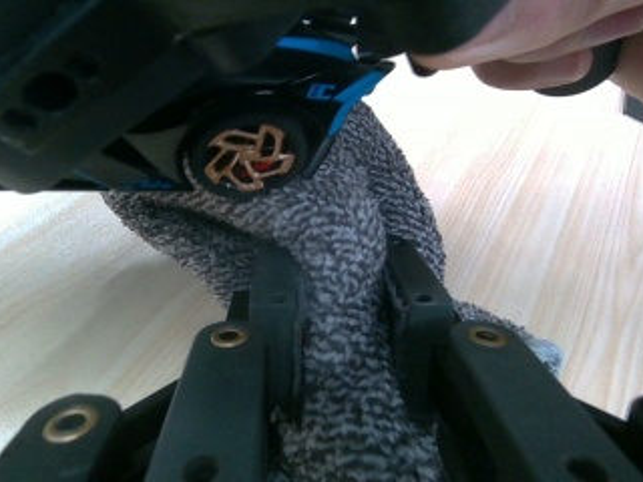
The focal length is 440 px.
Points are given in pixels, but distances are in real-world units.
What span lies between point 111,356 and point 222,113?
107 mm

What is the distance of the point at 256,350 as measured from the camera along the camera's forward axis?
0.215 ft

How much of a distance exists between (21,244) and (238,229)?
0.108 metres

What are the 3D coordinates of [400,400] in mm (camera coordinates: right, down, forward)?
(14, 28, 76)

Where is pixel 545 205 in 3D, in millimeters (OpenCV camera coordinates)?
(122, -19, 247)

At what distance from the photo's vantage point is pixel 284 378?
74 millimetres

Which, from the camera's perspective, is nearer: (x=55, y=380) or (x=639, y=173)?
(x=55, y=380)

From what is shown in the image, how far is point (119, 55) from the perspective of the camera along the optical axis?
0.046 m

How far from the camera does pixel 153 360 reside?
0.145m

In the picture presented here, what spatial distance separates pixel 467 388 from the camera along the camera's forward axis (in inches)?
2.47

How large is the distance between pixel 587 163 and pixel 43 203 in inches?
11.87

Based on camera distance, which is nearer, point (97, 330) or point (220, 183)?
point (220, 183)

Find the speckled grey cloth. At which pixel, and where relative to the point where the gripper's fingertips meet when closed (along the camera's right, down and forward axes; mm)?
(318, 229), offset (-3, -9, -25)

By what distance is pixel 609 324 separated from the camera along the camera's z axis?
0.211m

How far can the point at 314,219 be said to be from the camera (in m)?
0.089

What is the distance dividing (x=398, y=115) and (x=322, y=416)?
0.710 ft

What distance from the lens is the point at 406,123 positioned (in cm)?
25.6

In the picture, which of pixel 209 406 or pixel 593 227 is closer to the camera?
pixel 209 406
